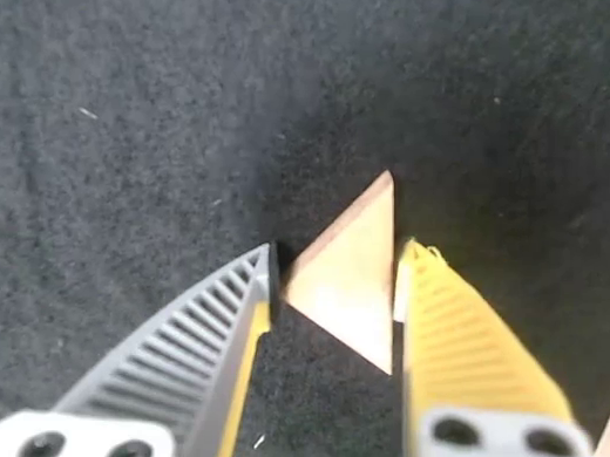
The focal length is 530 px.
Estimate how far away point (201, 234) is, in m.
0.12
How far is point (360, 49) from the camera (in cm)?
10.5
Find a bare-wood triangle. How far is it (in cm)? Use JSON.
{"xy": [351, 281], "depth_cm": 11.9}
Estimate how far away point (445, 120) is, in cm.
11.0
